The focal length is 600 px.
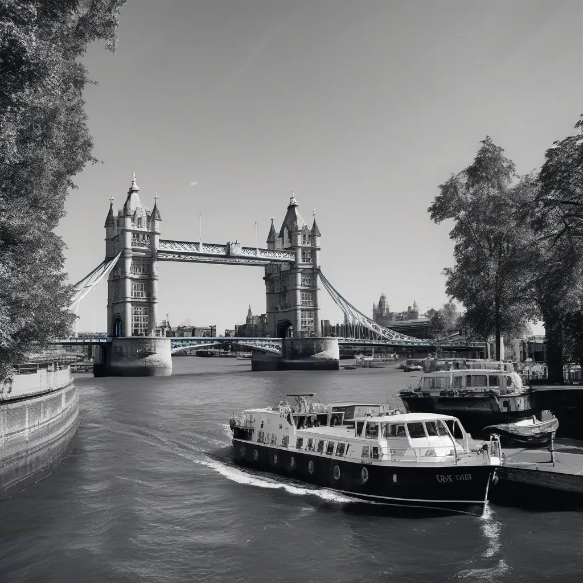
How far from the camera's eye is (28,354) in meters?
25.2

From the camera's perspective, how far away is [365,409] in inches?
956

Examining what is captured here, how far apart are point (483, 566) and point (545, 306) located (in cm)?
2314

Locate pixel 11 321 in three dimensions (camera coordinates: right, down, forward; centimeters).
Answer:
(-902, 98, 1930)

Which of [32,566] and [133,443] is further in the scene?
[133,443]

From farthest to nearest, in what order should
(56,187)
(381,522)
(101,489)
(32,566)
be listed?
(56,187)
(101,489)
(381,522)
(32,566)

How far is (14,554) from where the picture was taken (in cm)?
1543

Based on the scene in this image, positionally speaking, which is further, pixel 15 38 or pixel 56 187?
pixel 56 187

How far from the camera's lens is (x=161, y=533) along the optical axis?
56.2 ft

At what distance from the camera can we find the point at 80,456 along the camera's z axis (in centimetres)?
2709

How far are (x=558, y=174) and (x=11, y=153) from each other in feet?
79.5

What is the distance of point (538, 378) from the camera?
45.0 meters

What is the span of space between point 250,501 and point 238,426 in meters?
6.11

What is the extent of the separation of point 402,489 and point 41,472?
46.7ft

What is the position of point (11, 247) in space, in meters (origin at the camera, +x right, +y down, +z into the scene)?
(-9.58, -1.49, 20.50)

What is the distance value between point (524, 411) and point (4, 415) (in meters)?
24.2

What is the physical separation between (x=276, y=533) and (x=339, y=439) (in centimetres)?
463

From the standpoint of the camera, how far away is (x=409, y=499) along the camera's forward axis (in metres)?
18.5

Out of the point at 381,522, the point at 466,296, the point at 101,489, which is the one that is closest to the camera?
the point at 381,522

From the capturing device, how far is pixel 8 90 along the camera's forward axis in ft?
59.5

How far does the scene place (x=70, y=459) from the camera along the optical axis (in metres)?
26.3

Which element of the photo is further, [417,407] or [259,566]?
[417,407]

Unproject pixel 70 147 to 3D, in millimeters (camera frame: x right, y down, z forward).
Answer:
(-10167, -6608, 27516)
